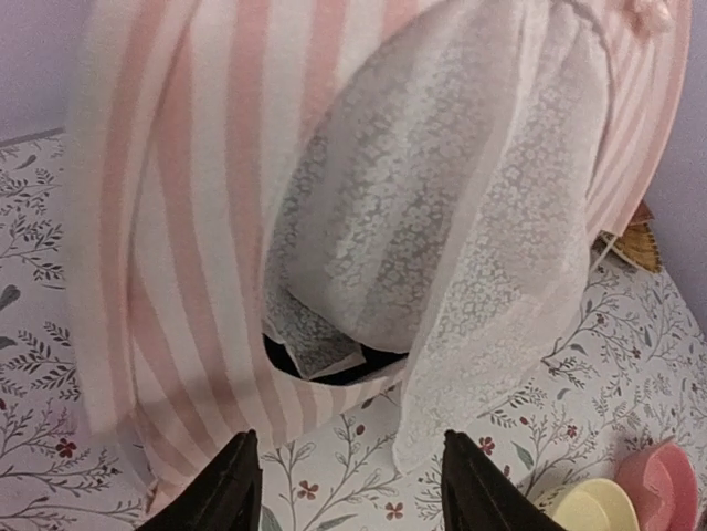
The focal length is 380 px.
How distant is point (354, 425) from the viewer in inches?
9.86

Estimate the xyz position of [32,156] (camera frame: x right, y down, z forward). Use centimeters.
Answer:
(-34.2, -11.2, 29.5)

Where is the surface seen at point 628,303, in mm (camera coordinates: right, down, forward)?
(384, 60, 422)

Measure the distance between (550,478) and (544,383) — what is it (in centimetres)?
9.2

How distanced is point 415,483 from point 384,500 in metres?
0.03

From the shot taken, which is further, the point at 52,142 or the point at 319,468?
the point at 52,142

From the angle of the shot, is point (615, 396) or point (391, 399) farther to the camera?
point (615, 396)

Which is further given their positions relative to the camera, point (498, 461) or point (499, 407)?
point (499, 407)

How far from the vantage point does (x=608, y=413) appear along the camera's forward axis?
0.31 meters

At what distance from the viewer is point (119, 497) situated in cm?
17.5

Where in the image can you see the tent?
(222, 220)

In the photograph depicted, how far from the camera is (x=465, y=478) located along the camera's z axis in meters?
0.07

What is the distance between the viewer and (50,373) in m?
0.20

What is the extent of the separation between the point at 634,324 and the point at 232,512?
1.731 feet

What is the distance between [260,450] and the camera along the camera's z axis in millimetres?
218

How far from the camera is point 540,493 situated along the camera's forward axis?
0.812 ft

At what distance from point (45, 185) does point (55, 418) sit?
0.749ft

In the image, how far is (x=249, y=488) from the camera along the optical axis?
0.08 meters
